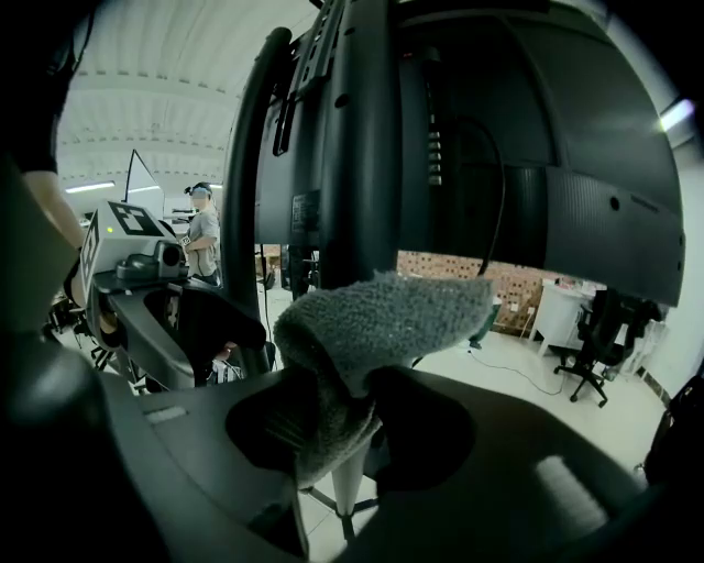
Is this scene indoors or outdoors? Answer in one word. Indoors
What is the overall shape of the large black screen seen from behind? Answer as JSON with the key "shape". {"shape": "rectangular"}
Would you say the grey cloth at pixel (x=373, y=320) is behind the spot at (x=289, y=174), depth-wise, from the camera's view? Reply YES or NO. NO
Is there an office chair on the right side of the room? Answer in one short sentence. Yes, there is a black office chair on the right.
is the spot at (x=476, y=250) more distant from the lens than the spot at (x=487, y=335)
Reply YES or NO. NO
